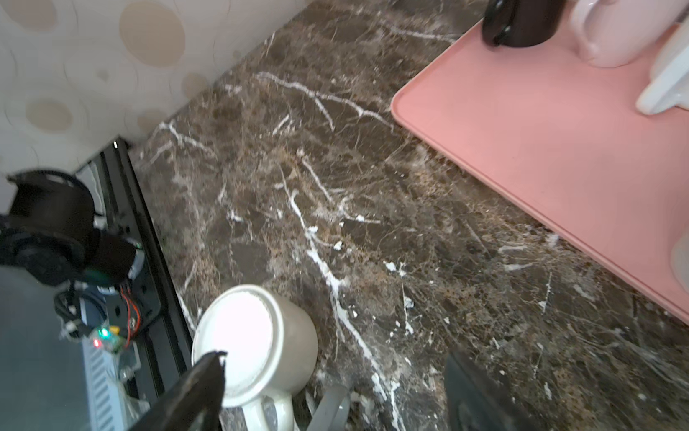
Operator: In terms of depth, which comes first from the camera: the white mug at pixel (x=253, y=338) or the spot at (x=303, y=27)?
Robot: the white mug at pixel (x=253, y=338)
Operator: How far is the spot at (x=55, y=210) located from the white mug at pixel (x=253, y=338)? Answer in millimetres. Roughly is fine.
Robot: 243 mm
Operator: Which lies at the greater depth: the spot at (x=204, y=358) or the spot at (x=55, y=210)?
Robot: the spot at (x=55, y=210)
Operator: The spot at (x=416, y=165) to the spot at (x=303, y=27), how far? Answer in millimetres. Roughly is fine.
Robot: 392 mm
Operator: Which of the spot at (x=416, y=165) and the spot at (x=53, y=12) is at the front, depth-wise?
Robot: the spot at (x=416, y=165)
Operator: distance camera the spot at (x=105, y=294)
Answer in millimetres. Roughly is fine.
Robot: 365 mm
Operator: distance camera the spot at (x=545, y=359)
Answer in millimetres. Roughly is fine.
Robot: 231 mm
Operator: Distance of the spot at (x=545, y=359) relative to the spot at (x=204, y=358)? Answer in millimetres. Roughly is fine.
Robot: 255 mm
